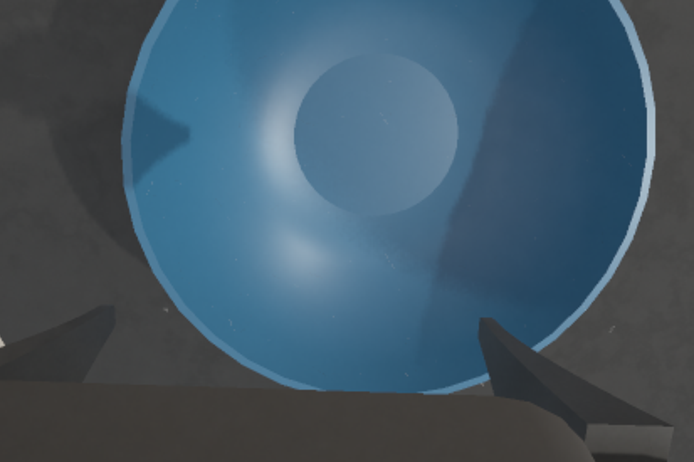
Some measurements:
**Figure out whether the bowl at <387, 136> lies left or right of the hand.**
right

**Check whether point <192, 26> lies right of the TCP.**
no

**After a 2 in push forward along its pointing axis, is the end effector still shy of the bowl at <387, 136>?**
yes

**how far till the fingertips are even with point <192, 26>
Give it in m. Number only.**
0.085

